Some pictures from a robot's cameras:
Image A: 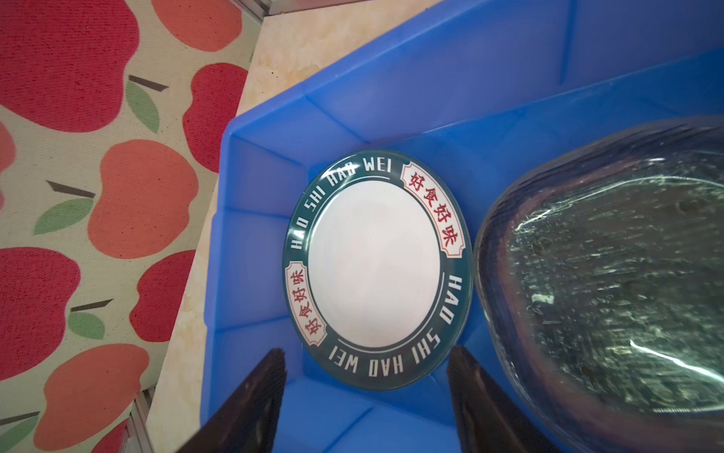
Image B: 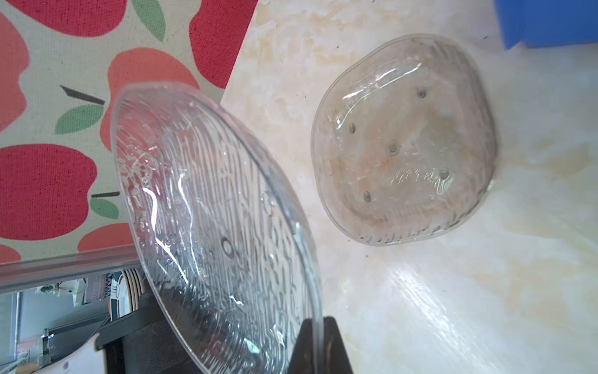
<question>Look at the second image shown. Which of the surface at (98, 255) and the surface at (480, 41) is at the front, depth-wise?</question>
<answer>surface at (480, 41)</answer>
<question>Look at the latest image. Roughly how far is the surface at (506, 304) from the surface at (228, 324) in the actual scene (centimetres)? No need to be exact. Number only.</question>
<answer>18</answer>
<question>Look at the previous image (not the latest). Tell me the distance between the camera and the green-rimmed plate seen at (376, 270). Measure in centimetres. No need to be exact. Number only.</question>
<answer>22</answer>
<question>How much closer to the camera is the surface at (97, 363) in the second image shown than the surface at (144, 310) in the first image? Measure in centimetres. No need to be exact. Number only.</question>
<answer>25</answer>
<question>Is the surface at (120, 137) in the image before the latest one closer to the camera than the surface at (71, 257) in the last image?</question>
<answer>yep</answer>
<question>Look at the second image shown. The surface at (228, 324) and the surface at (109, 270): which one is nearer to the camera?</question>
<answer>surface at (228, 324)</answer>
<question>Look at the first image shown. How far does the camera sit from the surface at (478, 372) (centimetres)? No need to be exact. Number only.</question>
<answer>7</answer>
